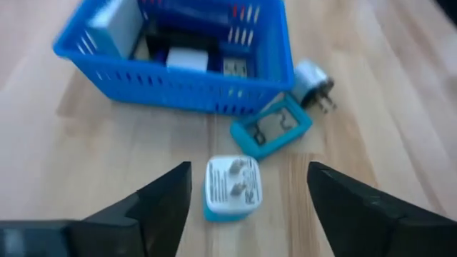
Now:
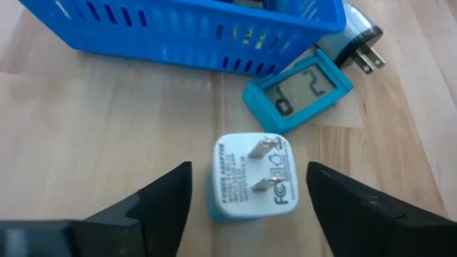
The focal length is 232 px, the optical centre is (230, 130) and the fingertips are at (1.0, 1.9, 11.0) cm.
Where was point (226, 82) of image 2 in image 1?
[218, 120]
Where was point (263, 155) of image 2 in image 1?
[239, 171]
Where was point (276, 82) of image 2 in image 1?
[255, 120]
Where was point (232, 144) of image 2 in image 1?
[218, 163]
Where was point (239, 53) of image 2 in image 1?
[226, 100]
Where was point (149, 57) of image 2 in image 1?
[162, 103]
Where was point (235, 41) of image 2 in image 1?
[222, 93]
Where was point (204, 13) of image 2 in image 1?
[199, 79]
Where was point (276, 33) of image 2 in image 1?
[249, 90]
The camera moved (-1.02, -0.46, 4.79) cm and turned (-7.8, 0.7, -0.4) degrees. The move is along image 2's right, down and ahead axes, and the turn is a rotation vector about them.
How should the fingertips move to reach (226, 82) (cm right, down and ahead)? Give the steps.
Match in image 1: (218, 120)
Lens distortion: small, but the shift is too small to rely on once the turn is undone
Estimated depth: about 14.8 cm
Right of the camera = (x - centre x) * depth / focal length = (226 - 230) * 14.8 / 232 = -0.3 cm
Down from the camera = (y - centre y) * depth / focal length = (82 - 130) * 14.8 / 232 = -3.1 cm
From the fingertips = (right, down, depth) - fingertips = (-0.3, -3.1, 14.8) - (1.0, 1.9, 11.0) = (-1.3, -5.0, 3.8) cm
Would closing now pinch that exact spot? no
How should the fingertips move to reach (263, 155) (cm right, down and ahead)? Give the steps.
Match in image 1: (239, 171)
Lens distortion: small
Without the rotation = (239, 171) rotated by (7.8, -0.7, 0.4) degrees = (236, 139)
Disparity in x = 236 - 263 = -27 px
Pixels from centre = 236 - 230 = 6 px
Depth = (focal length * move right - pixels from centre * move ahead) / disparity = (232 * (-1.02) - 6 * 4.79) / (-27) = (-236.64 - 28.74) / (-27) = -265.38 / (-27) = 9.8 cm
Right of the camera = (x - centre x) * depth / focal length = (263 - 230) * 9.8 / 232 = 1.4 cm
Down from the camera = (y - centre y) * depth / focal length = (155 - 130) * 9.8 / 232 = 1.1 cm
From the fingertips = (right, down, depth) - fingertips = (1.4, 1.1, 9.8) - (1.0, 1.9, 11.0) = (0.4, -0.8, -1.2) cm
Would closing now pinch that exact spot? maybe
